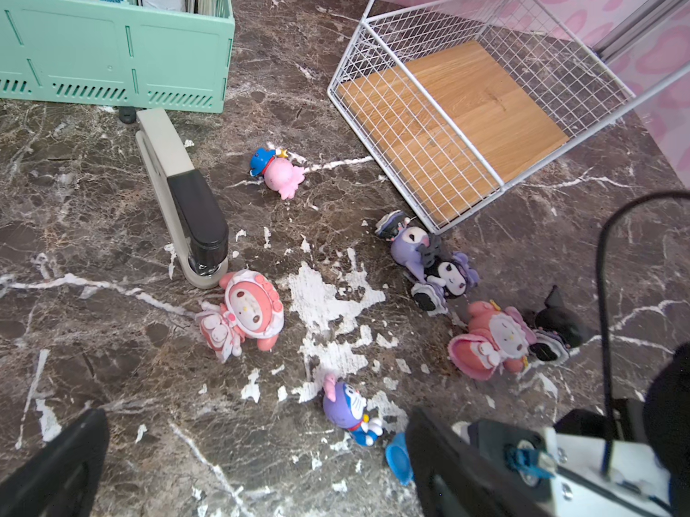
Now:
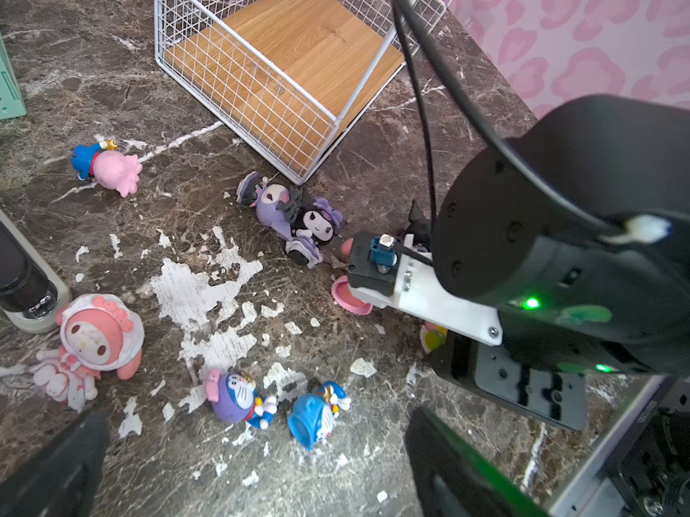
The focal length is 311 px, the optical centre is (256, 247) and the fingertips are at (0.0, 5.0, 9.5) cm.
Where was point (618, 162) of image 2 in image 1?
out of view
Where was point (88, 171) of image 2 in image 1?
[260, 170]
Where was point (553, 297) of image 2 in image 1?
out of view
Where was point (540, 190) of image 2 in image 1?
out of view
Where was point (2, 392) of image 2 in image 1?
[165, 323]
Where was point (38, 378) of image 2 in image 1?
[207, 322]
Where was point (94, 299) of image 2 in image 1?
[256, 276]
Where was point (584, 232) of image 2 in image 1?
out of view
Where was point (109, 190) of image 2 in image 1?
[271, 190]
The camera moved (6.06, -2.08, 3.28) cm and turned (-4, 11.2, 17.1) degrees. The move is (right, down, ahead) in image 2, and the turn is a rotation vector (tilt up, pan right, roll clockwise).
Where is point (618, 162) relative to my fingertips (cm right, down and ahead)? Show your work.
Match in image 1: out of view, so can't triangulate
Depth ≈ 8.0 cm
Right of the camera ≈ 9.4 cm
Down from the camera ≈ -2.0 cm
From the fingertips = (right, down, depth) - fingertips = (9.4, -2.0, 8.0) - (0.0, 5.0, 9.5) = (9.4, -7.0, -1.5) cm
Between the fingers? no
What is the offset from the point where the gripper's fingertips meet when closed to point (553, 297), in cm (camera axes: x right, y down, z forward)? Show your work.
Match in image 1: out of view, so can't triangulate
Depth ≈ 9.8 cm
Right of the camera = (x - centre x) * depth / focal length = (553 - 256) * 9.8 / 311 = 9.4 cm
Down from the camera = (y - centre y) * depth / focal length = (297 - 247) * 9.8 / 311 = 1.6 cm
From the fingertips = (right, down, depth) - fingertips = (9.4, 1.6, 9.8) - (0.0, 5.0, 9.5) = (9.4, -3.4, 0.3) cm
Between the fingers? no
